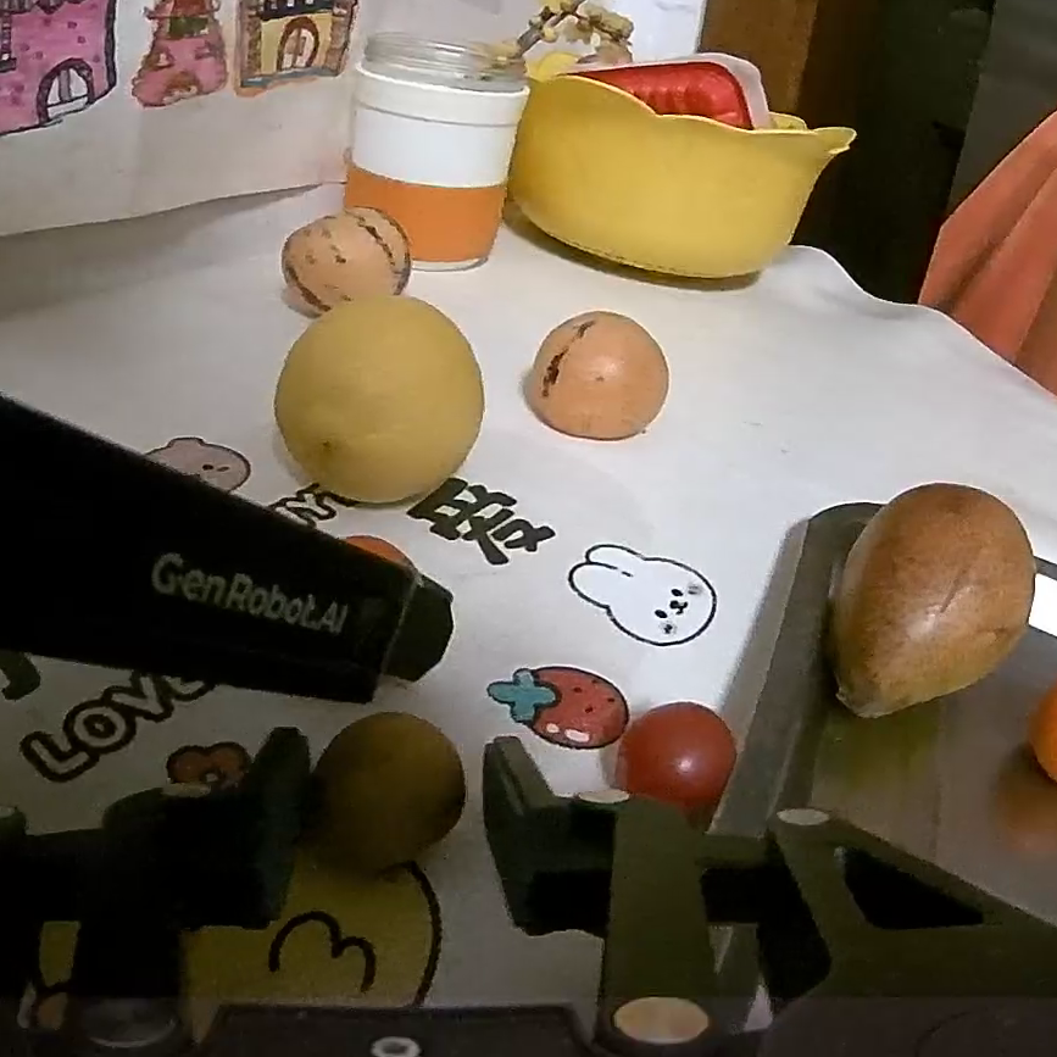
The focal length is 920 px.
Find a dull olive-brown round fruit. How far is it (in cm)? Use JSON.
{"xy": [388, 789], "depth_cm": 14.8}
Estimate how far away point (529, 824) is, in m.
0.103
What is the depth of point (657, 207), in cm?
42.2
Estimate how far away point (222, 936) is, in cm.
14.2
